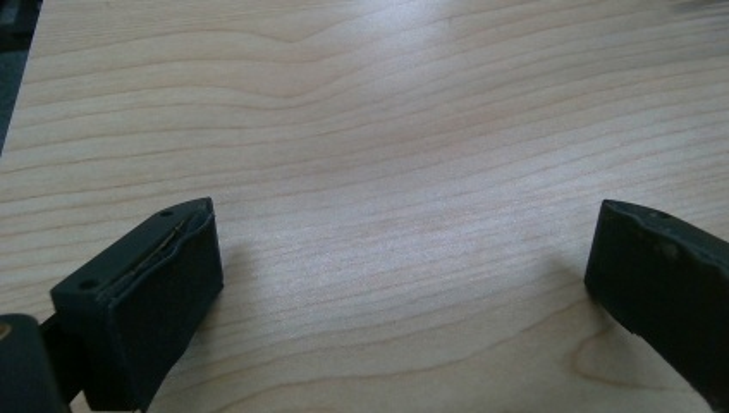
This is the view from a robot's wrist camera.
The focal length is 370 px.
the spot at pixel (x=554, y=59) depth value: 16.2 cm
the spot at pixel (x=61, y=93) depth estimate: 15.7 cm
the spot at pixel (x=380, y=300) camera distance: 12.0 cm
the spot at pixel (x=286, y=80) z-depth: 15.8 cm
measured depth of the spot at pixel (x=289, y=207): 13.3 cm
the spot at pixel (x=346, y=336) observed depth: 11.5 cm
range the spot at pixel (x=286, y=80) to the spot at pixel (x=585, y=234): 13.0 cm
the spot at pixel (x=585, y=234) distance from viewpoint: 12.8 cm
